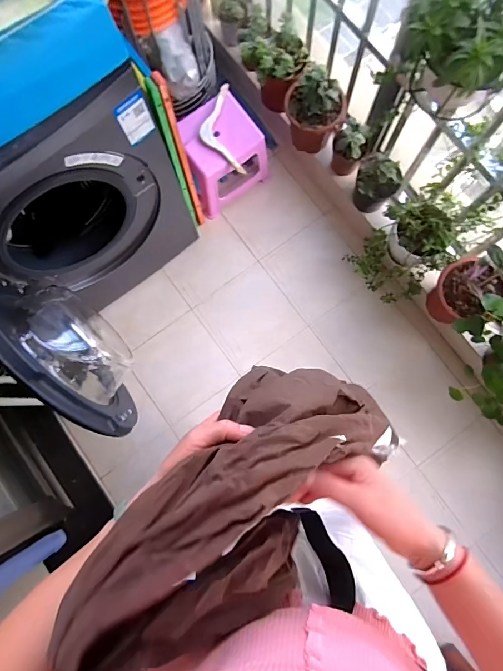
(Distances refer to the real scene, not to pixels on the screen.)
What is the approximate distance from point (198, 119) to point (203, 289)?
1.793 ft

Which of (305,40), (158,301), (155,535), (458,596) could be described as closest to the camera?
(155,535)

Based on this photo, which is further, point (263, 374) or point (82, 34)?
point (82, 34)

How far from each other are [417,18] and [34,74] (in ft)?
2.090

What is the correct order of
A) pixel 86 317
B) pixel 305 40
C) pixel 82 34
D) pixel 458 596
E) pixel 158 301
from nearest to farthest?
pixel 458 596
pixel 82 34
pixel 86 317
pixel 305 40
pixel 158 301

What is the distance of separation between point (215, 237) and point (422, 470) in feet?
3.554

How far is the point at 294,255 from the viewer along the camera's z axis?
137.2 centimetres

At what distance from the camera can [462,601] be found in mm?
327

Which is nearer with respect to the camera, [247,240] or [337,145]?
[337,145]

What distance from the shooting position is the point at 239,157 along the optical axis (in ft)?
4.128

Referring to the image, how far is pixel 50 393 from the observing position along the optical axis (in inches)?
28.63

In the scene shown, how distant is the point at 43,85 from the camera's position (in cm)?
65.2

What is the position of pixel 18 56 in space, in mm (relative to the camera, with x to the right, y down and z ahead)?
(-363, -433, 613)

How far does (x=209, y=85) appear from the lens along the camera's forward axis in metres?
1.343

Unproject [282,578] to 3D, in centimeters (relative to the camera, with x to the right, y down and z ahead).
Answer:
(3.0, 23.3, 35.9)

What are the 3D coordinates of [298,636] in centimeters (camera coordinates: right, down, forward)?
(3.7, 24.1, 29.8)

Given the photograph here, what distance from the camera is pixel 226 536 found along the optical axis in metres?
0.289

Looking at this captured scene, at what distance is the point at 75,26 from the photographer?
617 millimetres

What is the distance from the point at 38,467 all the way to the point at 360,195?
1376mm

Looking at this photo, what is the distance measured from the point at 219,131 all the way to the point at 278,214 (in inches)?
12.70

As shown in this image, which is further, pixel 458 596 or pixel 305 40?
pixel 305 40

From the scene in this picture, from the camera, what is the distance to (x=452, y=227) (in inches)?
44.57

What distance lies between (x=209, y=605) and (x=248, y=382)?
208mm
